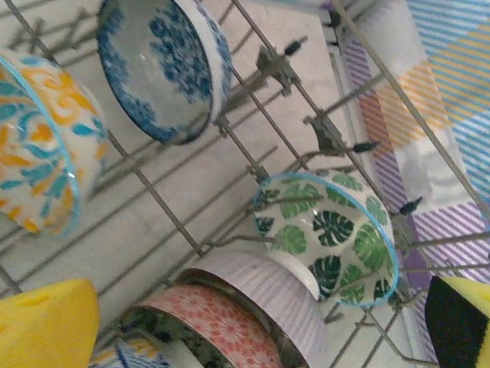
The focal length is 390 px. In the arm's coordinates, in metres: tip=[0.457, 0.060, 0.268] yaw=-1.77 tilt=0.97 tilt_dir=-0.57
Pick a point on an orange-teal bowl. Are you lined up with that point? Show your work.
Orange-teal bowl: at (17, 150)
Where the gripper would land if lowered vertically: (129, 315)
Offset right in the image ≈ -0.081 m
Offset up in the image ≈ 0.105 m
Image right, in the arm's axes = (cos(yaw), sin(yaw)) = (cos(-1.77), sin(-1.77)) = (-0.198, -0.980)
Image up, in the arm's axes = (-sin(yaw), cos(yaw)) = (0.980, -0.198)
Move = offset right * image right + offset up * image up = -0.081 * (-0.198, -0.980) + 0.105 * (0.980, -0.198) = (0.119, 0.059) m
Target = tip + move = (0.457, 0.060) + (0.119, 0.059) = (0.576, 0.119) m
Distance to move = sqrt(0.119^2 + 0.059^2) = 0.133 m
Lined up (within 0.02 m)? 0.133 >= 0.02, so no
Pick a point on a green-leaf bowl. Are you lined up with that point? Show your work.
Green-leaf bowl: at (336, 234)
Where the gripper would land if lowered vertically: (129, 315)
Offset right in the image ≈ 0.172 m
Offset up in the image ≈ 0.066 m
Image right, in the arm's axes = (cos(yaw), sin(yaw)) = (cos(-1.77), sin(-1.77)) = (-0.198, -0.980)
Image up, in the arm's axes = (-sin(yaw), cos(yaw)) = (0.980, -0.198)
Move = offset right * image right + offset up * image up = 0.172 * (-0.198, -0.980) + 0.066 * (0.980, -0.198) = (0.031, -0.182) m
Target = tip + move = (0.457, 0.060) + (0.031, -0.182) = (0.488, -0.122) m
Distance to move = sqrt(0.031^2 + (-0.182)^2) = 0.185 m
Lined up (within 0.02 m)? 0.185 >= 0.02, so no
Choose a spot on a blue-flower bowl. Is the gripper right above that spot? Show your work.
Blue-flower bowl: at (166, 60)
Where the gripper would land if lowered vertically: (129, 315)
Offset right in the image ≈ 0.009 m
Offset up in the image ≈ 0.192 m
Image right, in the arm's axes = (cos(yaw), sin(yaw)) = (cos(-1.77), sin(-1.77)) = (-0.198, -0.980)
Image up, in the arm's axes = (-sin(yaw), cos(yaw)) = (0.980, -0.198)
Move = offset right * image right + offset up * image up = 0.009 * (-0.198, -0.980) + 0.192 * (0.980, -0.198) = (0.186, -0.047) m
Target = tip + move = (0.457, 0.060) + (0.186, -0.047) = (0.643, 0.013) m
Distance to move = sqrt(0.186^2 + (-0.047)^2) = 0.192 m
Lined up (within 0.02 m)? 0.192 >= 0.02, so no
